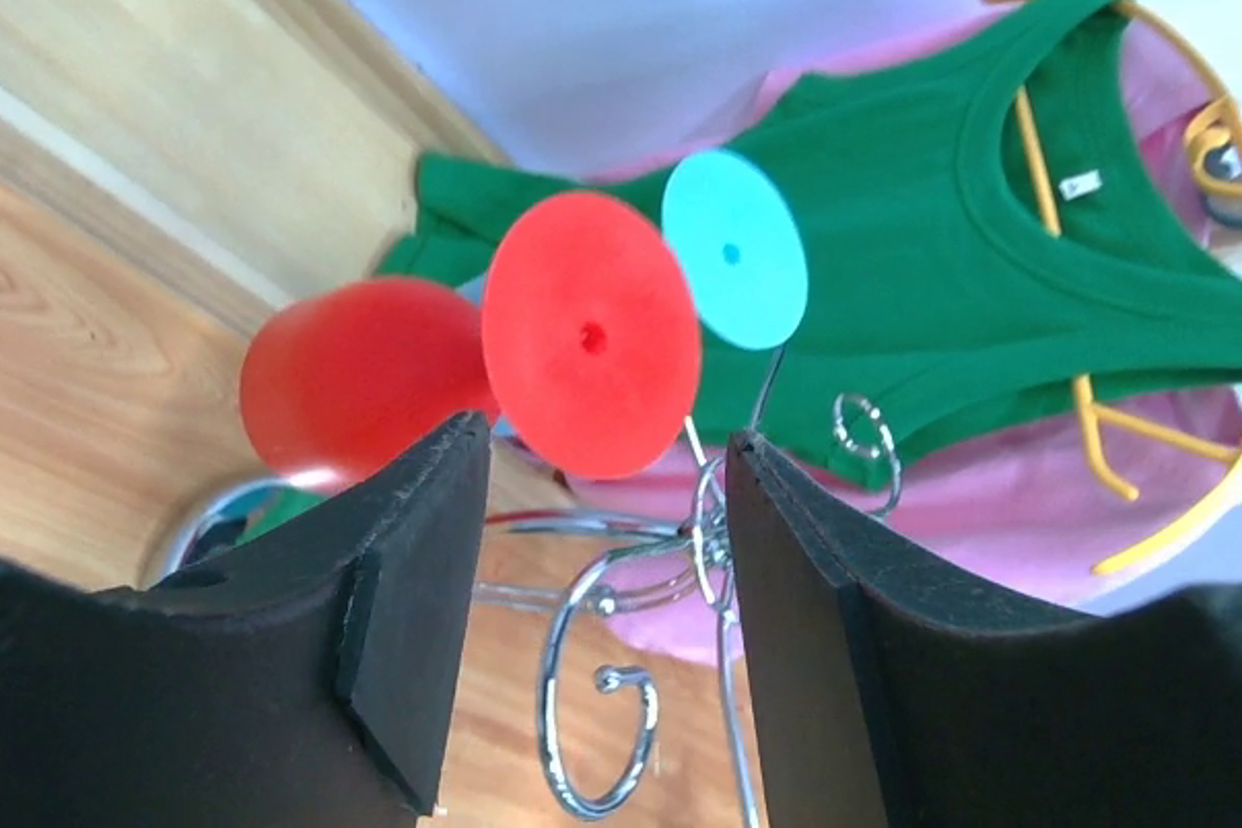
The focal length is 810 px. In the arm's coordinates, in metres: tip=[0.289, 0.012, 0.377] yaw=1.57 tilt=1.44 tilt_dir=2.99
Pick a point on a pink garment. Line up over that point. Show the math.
Pink garment: at (1010, 503)
Spot straight below the gripper: (16, 623)
Error right in the image ≈ 0.309 m
Error up in the image ≈ 0.065 m
Image right, in the arm's axes = (cos(yaw), sin(yaw)) = (cos(1.57), sin(1.57)) = (0.001, 1.000)
Image up, in the arm's axes = (-sin(yaw), cos(yaw)) = (-1.000, 0.001)
Move = error right × image right + error up × image up = 0.309 × (0.001, 1.000) + 0.065 × (-1.000, 0.001) = (-0.065, 0.309) m
Target = tip + move = (0.289, 0.012) + (-0.065, 0.309) = (0.224, 0.321) m
Length of the move = √((-0.065)² + 0.309²) = 0.316 m
Lined up to begin with (within 0.02 m)? 0.316 ≥ 0.02, so no
